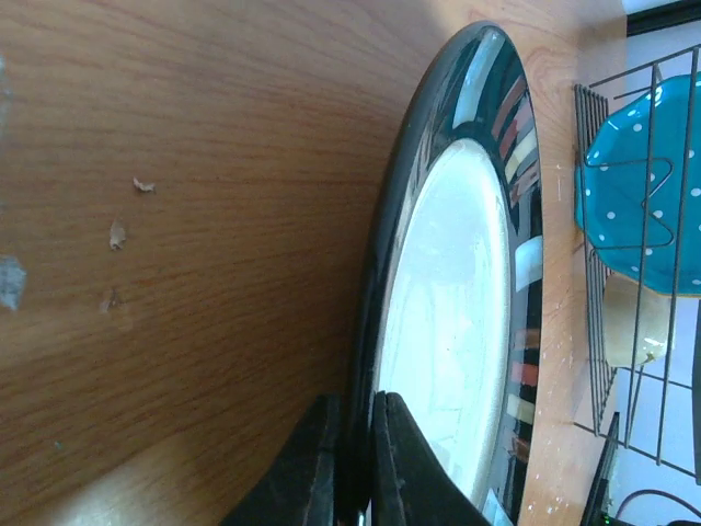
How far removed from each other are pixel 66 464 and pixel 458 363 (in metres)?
0.148

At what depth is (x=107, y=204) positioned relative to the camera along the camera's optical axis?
0.260 feet

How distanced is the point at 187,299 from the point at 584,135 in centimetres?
46.5

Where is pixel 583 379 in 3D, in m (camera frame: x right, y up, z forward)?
(0.282, -0.138, 0.507)

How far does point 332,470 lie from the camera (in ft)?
0.216

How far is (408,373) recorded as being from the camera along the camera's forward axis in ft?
0.496

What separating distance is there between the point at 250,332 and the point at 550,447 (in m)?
0.376

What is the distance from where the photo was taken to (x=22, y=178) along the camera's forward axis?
0.069m

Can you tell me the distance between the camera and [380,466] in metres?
0.064

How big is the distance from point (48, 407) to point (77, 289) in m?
0.020

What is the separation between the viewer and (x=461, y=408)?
192mm

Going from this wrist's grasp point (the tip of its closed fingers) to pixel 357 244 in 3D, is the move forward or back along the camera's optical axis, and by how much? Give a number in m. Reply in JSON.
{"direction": "forward", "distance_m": 0.047}

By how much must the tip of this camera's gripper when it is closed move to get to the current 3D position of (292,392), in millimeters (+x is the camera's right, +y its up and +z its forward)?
(-17, -1, 25)

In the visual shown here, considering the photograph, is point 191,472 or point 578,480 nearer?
point 191,472

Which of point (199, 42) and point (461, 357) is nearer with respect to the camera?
point (199, 42)

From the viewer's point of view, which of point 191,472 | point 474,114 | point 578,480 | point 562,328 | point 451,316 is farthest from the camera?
point 578,480

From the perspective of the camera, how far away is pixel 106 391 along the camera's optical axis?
3.17 inches

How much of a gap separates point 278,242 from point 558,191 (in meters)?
0.327

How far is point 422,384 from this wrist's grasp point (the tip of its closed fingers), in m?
0.072

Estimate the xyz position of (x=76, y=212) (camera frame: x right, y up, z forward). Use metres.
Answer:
(-0.048, 0.009, 0.075)

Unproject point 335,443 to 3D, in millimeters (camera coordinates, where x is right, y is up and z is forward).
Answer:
(-2, -31, 74)

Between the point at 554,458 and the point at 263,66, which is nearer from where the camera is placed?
the point at 263,66

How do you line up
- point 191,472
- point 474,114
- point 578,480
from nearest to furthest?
point 191,472
point 474,114
point 578,480

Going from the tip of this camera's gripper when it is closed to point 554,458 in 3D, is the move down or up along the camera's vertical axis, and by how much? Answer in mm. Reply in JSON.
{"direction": "down", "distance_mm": 150}

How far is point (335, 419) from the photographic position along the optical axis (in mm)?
80

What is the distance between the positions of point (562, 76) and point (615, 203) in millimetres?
137

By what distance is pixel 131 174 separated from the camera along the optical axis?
83mm
